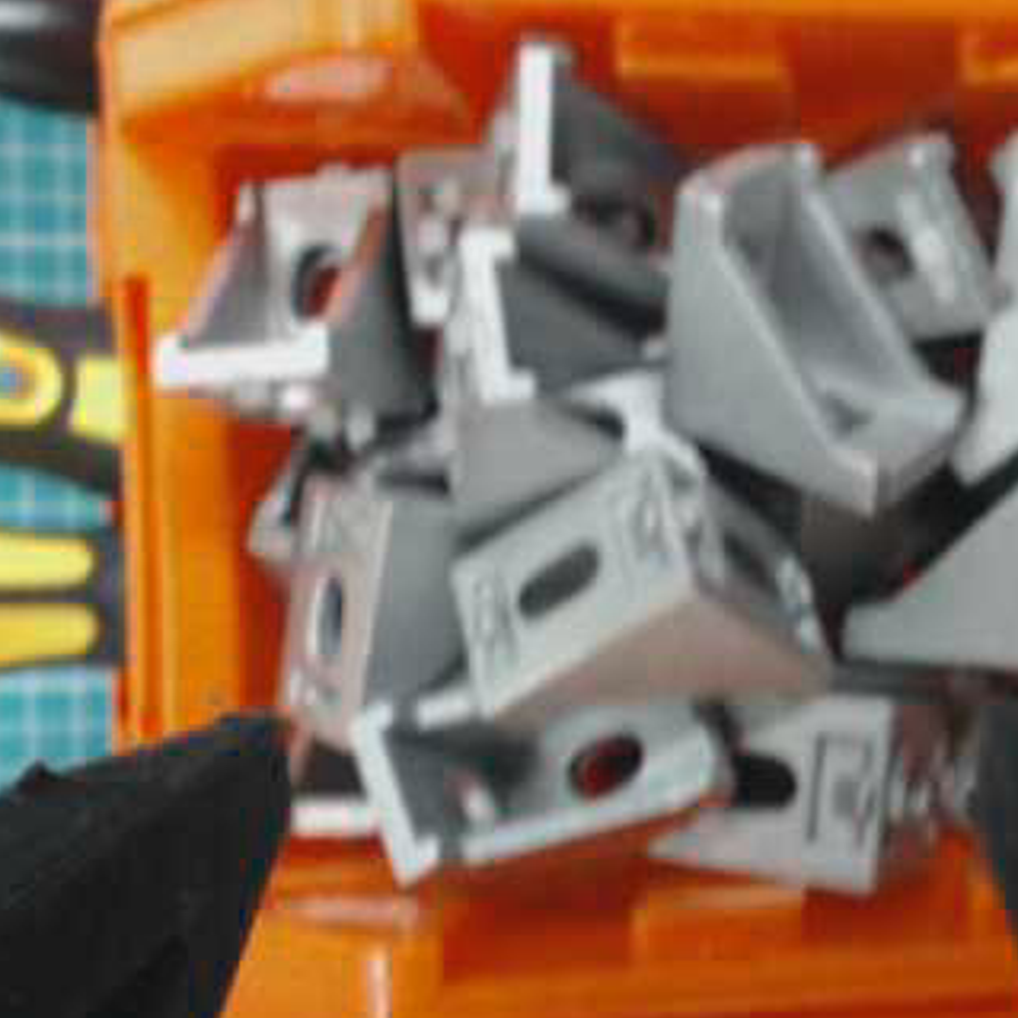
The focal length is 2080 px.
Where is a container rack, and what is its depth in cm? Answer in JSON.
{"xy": [630, 987], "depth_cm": 20.7}
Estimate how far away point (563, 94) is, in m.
0.215
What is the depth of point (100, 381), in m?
0.299
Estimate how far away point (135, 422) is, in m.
0.240
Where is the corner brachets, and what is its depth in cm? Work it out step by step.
Location: (770, 343)
Opposite edges: (689, 196), (882, 512)
Span in the image = √((882 − 689)² + (512 − 196)²) = 370 px
Real span ≈ 3.9 cm
Distance = focal length × real span / span in the image = 2080 × 3.9 / 370 = 21.9 cm
